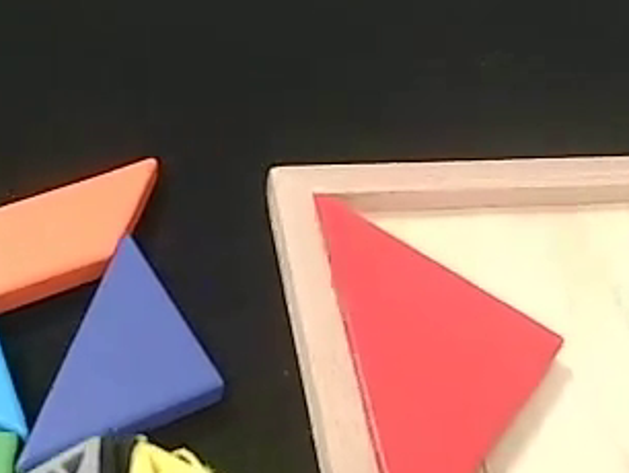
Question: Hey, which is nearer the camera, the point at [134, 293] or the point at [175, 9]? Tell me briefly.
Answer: Going with the point at [134, 293].

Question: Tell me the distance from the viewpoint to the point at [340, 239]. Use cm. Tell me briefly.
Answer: About 22.1 centimetres from the camera.

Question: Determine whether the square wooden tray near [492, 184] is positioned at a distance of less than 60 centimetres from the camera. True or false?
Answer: true

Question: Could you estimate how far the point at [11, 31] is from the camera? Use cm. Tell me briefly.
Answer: The point at [11, 31] sits about 25.8 centimetres away.

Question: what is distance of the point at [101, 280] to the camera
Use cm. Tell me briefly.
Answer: It's about 20.9 centimetres away.

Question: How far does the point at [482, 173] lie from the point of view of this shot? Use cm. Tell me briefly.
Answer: Close to 24.7 centimetres.

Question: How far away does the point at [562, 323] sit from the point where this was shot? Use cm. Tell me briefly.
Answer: 22.6 centimetres, roughly.

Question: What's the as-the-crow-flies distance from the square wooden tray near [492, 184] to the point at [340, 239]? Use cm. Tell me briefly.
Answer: That's roughly 4.6 centimetres.

